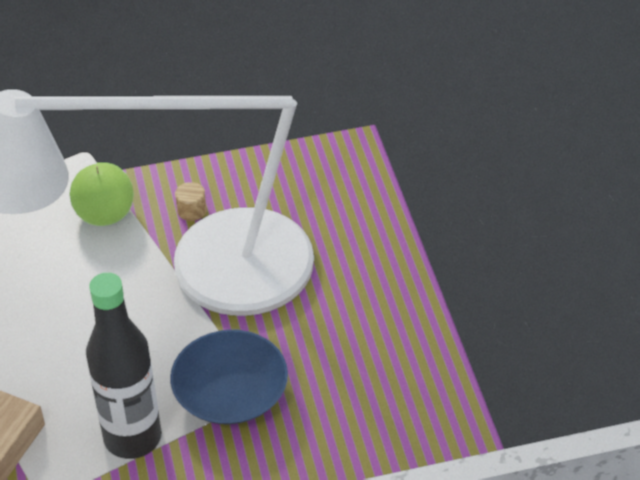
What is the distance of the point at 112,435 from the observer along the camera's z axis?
4.928 ft

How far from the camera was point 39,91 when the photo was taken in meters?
3.092

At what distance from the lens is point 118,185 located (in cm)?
170.7

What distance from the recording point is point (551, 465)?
3.588 feet

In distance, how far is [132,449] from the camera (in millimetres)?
1514

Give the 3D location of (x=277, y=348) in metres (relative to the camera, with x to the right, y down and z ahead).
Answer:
(-0.044, 0.113, 1.582)

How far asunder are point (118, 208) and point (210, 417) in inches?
11.59

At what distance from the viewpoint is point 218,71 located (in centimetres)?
312.6

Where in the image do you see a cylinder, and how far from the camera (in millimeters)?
(190, 201), 1728 millimeters

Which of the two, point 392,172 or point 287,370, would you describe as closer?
point 287,370

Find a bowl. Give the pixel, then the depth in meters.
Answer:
[228, 376], 1.590 meters

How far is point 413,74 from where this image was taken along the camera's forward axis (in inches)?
122.48

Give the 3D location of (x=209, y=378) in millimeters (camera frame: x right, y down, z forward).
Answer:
(-115, 144, 1589)

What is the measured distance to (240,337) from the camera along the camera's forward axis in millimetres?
1600

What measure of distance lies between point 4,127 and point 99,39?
1787 mm

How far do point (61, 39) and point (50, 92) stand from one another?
0.548 ft

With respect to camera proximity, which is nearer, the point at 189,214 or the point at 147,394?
the point at 147,394

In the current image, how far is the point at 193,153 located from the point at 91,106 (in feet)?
4.874

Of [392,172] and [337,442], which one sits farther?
[392,172]
